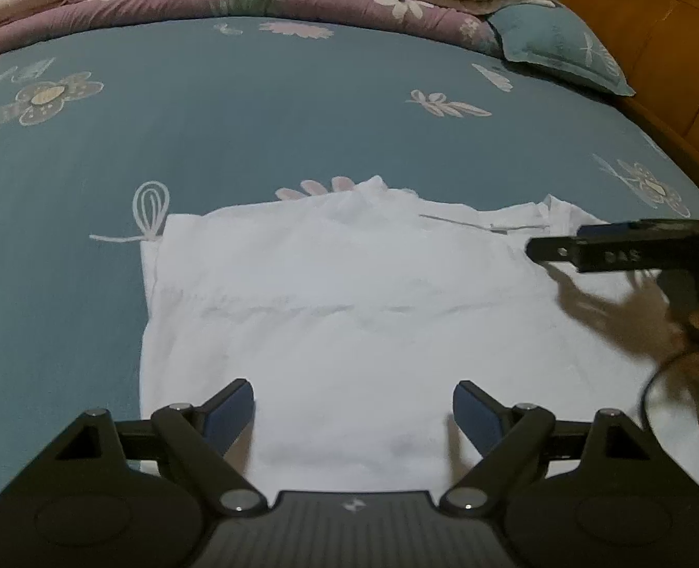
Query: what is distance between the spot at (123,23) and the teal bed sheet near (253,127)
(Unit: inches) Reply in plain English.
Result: Straight-line distance, the spot at (123,23) to the teal bed sheet near (253,127): 27in.
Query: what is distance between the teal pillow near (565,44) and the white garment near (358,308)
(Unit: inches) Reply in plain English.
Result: Straight-line distance, the teal pillow near (565,44) to the white garment near (358,308): 38in.
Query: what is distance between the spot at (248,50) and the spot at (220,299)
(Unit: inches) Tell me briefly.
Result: Straight-line distance, the spot at (248,50) to the spot at (220,299): 19in.
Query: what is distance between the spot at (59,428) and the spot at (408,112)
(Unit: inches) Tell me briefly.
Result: Straight-line distance, the spot at (59,428) to the spot at (408,112): 18in.
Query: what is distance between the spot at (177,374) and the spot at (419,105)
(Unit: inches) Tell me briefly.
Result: Straight-line distance, the spot at (177,374) to the spot at (419,105): 17in.
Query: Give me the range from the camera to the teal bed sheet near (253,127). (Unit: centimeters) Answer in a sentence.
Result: The teal bed sheet near (253,127) sits 34cm from the camera.
